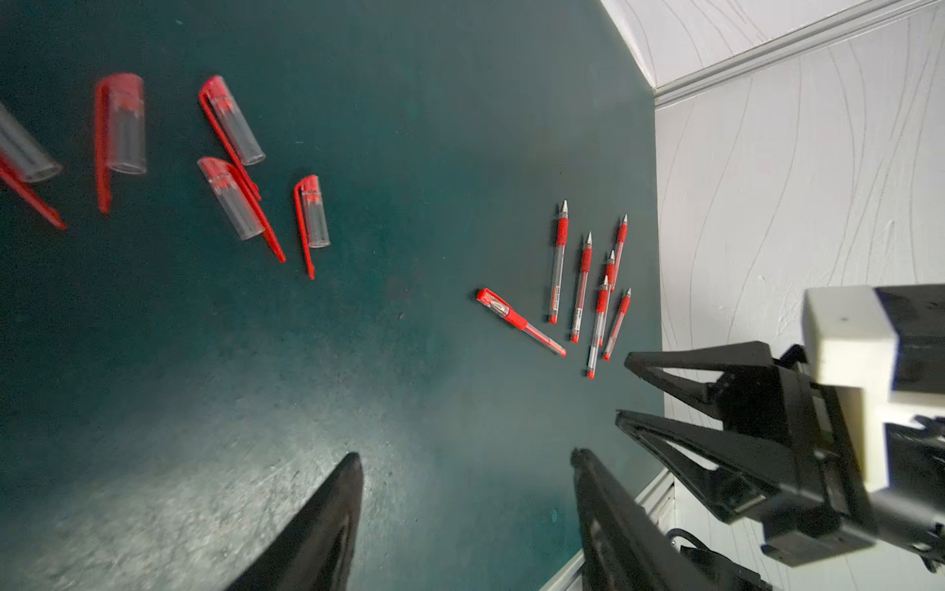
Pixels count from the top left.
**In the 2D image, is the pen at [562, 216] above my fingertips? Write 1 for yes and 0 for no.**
1

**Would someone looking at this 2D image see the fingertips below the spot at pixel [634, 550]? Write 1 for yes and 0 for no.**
0

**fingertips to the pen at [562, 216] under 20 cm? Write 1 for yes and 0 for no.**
0

